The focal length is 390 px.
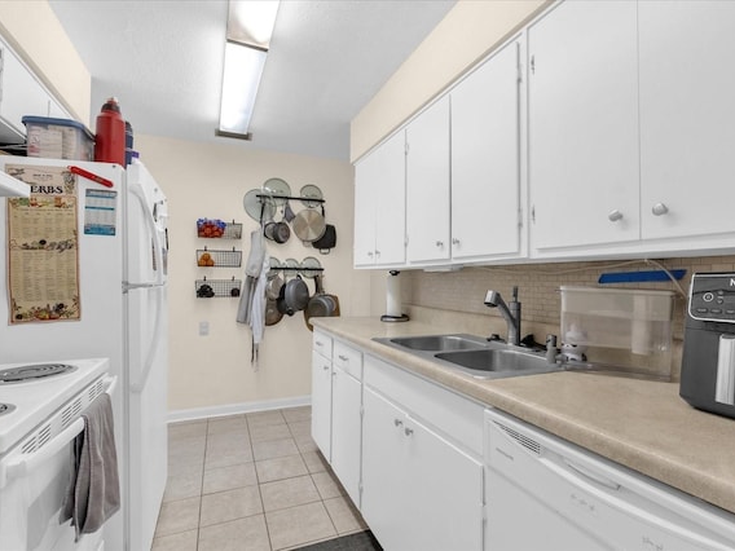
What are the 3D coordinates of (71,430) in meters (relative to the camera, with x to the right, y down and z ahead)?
(-0.79, 0.42, 1.07)

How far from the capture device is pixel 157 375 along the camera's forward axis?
2044 millimetres

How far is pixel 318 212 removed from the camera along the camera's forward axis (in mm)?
4010

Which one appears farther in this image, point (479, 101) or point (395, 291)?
point (395, 291)

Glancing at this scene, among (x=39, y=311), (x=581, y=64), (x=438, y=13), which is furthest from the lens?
(x=438, y=13)

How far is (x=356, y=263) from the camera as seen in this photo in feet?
10.2

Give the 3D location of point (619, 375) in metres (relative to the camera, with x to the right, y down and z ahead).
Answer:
(0.82, 0.33, 1.23)

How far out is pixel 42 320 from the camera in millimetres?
1509

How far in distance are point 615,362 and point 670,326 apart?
9.0 inches

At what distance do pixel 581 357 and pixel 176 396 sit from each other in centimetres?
342

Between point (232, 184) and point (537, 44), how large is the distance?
304 centimetres

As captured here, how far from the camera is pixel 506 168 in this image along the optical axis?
153 centimetres

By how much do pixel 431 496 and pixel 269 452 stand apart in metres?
1.92

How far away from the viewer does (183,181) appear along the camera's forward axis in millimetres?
3605

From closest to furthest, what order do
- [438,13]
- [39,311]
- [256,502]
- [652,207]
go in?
1. [652,207]
2. [39,311]
3. [438,13]
4. [256,502]

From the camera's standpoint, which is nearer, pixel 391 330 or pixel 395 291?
pixel 391 330

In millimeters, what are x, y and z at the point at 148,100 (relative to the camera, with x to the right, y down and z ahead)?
(-1549, -1241, 2807)

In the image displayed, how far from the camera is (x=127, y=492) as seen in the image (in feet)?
5.45

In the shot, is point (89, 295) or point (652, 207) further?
point (89, 295)

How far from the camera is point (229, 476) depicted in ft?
8.38

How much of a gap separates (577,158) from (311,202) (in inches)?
121

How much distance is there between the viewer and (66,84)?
2.14 metres

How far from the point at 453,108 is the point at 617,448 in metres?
1.63
